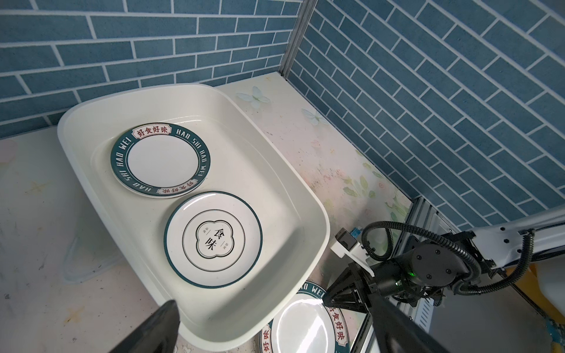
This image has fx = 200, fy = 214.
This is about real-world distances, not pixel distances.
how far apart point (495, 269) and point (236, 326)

around 0.407 meters

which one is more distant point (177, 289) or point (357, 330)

point (357, 330)

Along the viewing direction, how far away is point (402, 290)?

around 0.346 meters

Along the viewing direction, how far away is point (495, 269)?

around 0.304 meters

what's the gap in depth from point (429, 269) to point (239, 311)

around 0.049 meters

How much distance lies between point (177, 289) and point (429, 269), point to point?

around 0.395 meters

